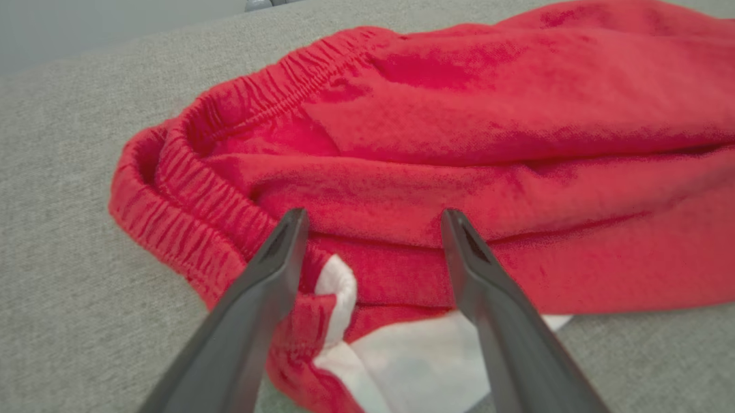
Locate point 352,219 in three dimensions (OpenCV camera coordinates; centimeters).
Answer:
(-0.5, 0.4, 10.8)

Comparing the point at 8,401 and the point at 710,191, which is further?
the point at 710,191

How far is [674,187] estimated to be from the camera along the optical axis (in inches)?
4.37

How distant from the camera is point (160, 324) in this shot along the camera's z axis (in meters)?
0.108

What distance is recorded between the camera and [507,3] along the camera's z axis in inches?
9.17

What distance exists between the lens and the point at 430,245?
0.355 feet

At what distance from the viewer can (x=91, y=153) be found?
14.6 centimetres

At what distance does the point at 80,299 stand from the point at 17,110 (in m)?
0.132

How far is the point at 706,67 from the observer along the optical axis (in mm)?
116

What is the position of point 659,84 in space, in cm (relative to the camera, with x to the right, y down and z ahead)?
(9.8, -4.1, 10.8)

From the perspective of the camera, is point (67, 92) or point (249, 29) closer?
point (67, 92)

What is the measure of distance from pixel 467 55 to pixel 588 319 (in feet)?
0.334

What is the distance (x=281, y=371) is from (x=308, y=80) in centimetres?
9.9

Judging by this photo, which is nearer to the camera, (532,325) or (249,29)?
(532,325)

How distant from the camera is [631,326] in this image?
4.49 inches

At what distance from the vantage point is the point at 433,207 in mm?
108

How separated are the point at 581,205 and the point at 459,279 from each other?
0.051 metres

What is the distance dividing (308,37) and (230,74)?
5.4 centimetres

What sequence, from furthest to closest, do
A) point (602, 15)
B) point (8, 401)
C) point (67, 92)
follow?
point (67, 92) > point (602, 15) > point (8, 401)

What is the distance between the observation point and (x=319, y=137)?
0.117m

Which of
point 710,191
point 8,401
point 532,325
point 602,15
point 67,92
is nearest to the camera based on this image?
point 532,325

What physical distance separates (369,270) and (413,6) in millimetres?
201

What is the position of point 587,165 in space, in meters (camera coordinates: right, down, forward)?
(0.073, -0.014, 0.110)
